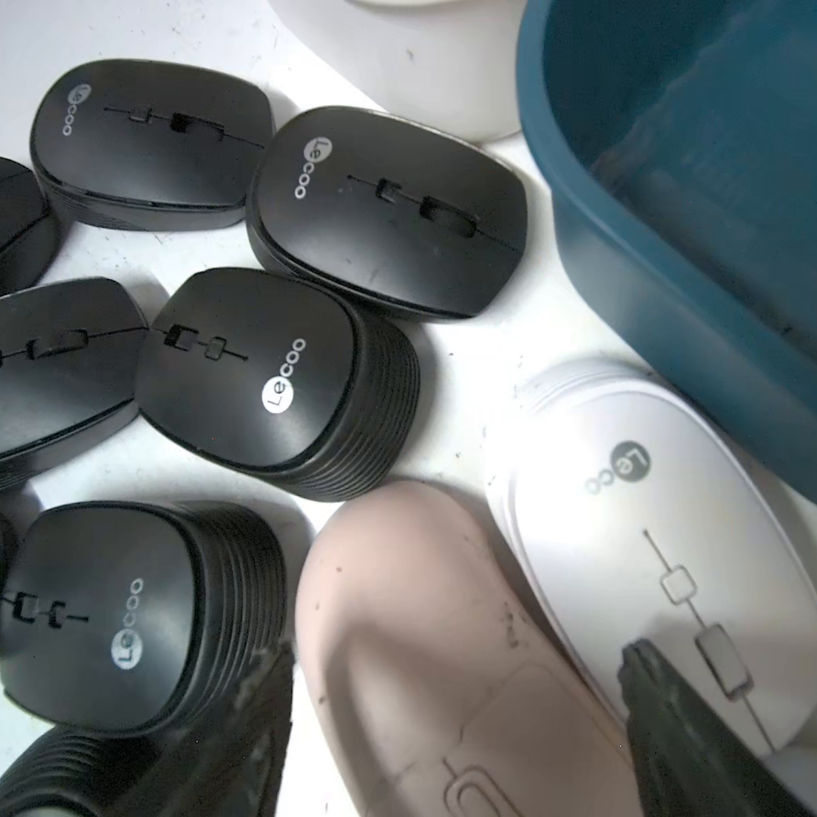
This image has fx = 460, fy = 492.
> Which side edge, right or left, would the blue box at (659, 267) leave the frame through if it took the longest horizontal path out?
left
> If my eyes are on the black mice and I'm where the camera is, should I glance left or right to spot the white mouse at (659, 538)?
right
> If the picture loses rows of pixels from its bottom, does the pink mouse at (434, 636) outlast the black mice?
no
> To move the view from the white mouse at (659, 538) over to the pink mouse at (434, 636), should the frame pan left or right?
left
